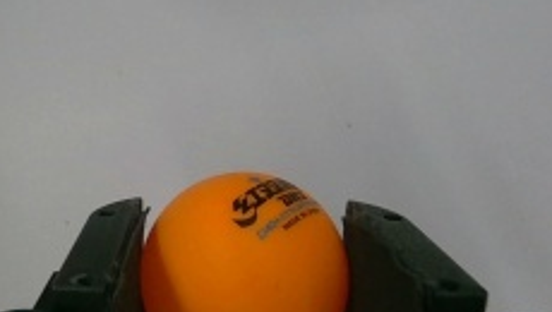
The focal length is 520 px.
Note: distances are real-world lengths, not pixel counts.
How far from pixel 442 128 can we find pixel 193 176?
110 mm

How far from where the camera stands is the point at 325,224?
0.270ft

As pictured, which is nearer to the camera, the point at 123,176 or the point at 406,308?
the point at 406,308

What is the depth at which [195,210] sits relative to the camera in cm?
7.8

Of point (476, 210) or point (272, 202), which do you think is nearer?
point (272, 202)

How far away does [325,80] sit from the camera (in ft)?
0.804

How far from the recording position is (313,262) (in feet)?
0.252

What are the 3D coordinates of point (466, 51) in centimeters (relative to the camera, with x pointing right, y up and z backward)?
(8.6, 4.7, -26.1)

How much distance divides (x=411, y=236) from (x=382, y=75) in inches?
6.87

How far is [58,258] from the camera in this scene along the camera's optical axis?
19.4 cm

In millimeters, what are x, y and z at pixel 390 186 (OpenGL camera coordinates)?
(46, -13, -226)

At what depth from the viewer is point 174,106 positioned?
229mm

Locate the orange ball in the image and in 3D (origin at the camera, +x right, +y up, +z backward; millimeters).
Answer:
[243, 274], at (-5, -16, -71)

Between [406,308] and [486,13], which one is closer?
[406,308]

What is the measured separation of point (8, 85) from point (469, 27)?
215mm

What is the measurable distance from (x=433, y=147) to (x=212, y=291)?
183 mm

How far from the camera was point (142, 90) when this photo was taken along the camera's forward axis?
0.758ft

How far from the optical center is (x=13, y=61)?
229 millimetres
